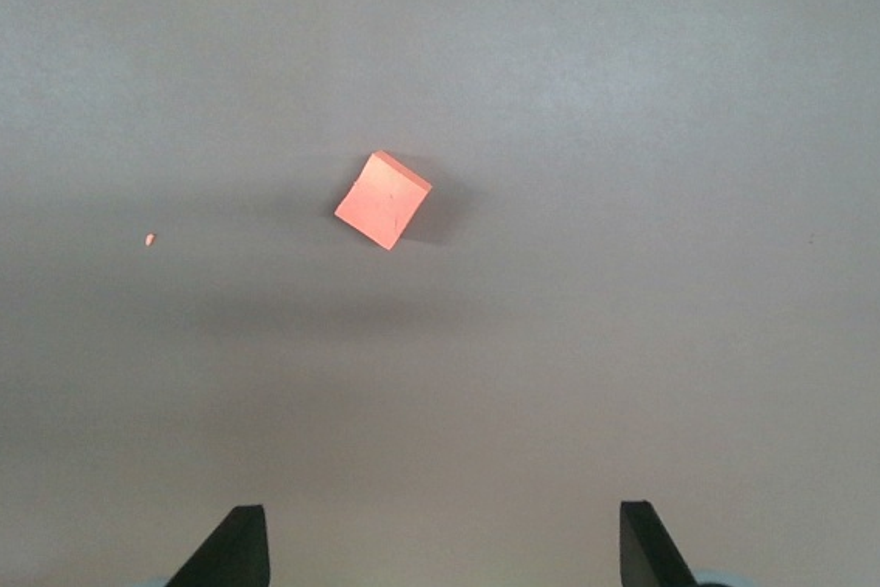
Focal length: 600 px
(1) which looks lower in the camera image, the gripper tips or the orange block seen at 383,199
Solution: the gripper tips
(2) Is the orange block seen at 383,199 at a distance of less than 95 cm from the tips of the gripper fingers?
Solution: yes
